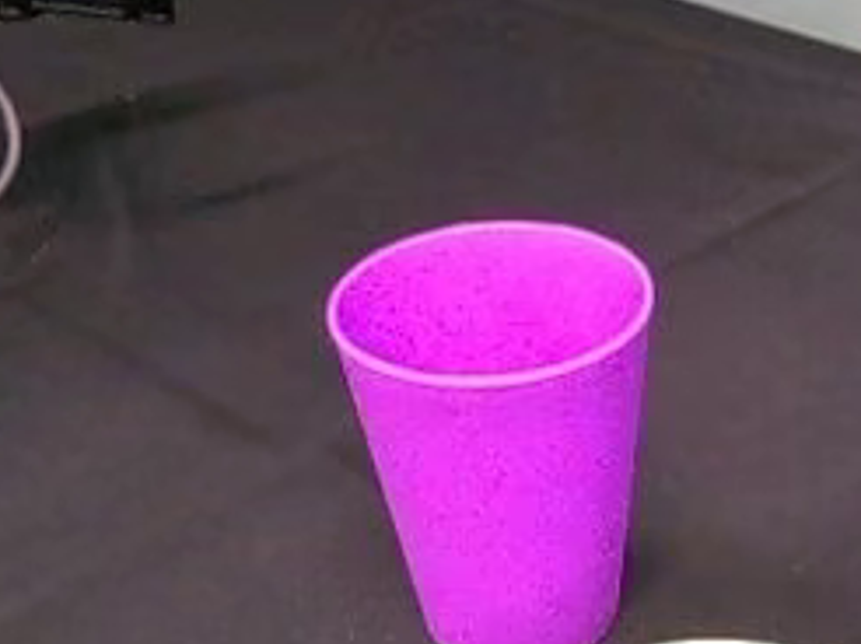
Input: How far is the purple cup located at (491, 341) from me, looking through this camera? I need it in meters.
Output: 0.303
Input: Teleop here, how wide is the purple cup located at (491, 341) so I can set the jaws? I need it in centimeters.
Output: 5.4
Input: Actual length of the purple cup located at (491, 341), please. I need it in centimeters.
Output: 9.3
